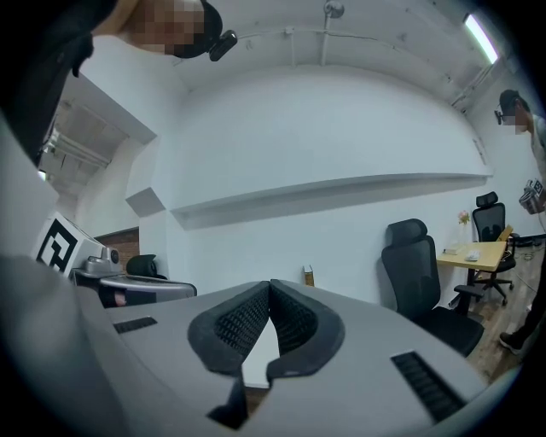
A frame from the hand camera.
- Estimate how far from the lens point 273,111 is.
- Depth: 86.1 centimetres.
- Estimate how far from the lens point 381,229 is.
- Depth: 77.5 centimetres.
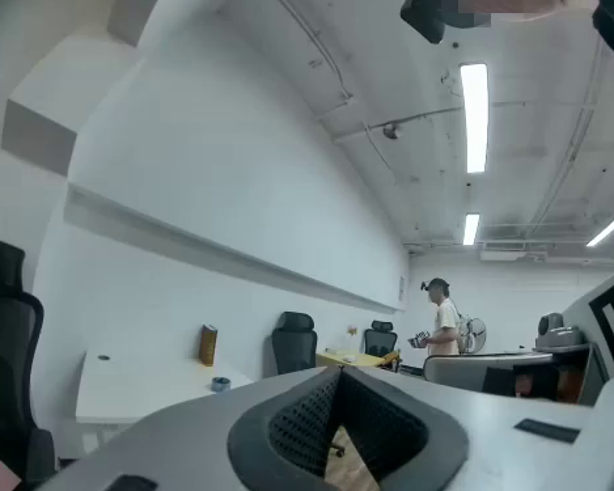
- Estimate how far from the lens point 269,139 is.
- Depth: 147.1 centimetres.
- Estimate how far from the lens point 483,190 is.
- Depth: 232.2 centimetres.
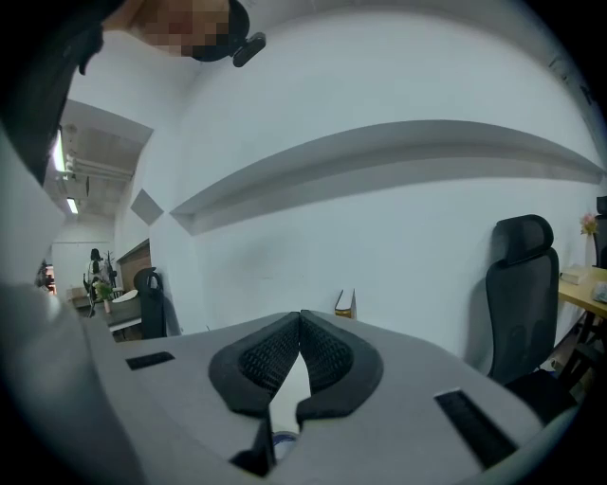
- Estimate how far from the lens point 179,178 is.
- Depth: 64.5 centimetres.
- Estimate how far from the lens point 187,278 is.
- Depth: 74.0 centimetres.
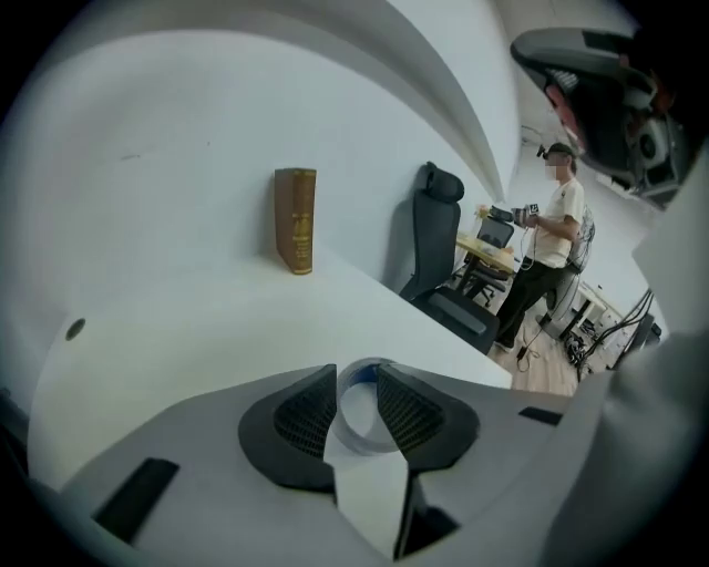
- Estimate how far from the lens point 393,250 is.
- Depth: 86.7 centimetres.
- Estimate how far from the lens point 291,271 is.
- Depth: 36.9 centimetres.
